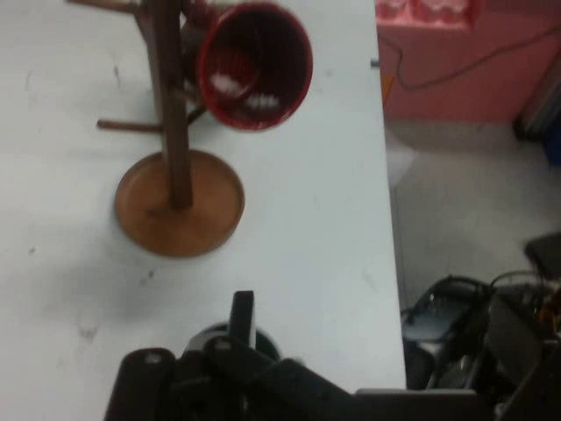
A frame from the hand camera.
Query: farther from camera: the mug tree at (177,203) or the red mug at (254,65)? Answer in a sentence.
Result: Between the red mug at (254,65) and the mug tree at (177,203), the one that lies farther from the camera is the mug tree.
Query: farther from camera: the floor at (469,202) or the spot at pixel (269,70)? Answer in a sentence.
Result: Between the spot at pixel (269,70) and the floor at (469,202), the one that lies farther from the camera is the floor at (469,202).
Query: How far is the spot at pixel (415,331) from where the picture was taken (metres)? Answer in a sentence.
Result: From the lens, the spot at pixel (415,331) is about 1.044 m away.
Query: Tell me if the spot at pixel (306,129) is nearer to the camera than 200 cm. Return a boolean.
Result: true
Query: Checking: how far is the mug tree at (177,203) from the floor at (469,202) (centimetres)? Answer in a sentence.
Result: The vector from the mug tree at (177,203) to the floor at (469,202) has a length of 102.1 cm.
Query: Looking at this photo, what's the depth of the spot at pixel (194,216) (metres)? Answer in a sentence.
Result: From the viewpoint of this photo, the spot at pixel (194,216) is 0.621 m away.
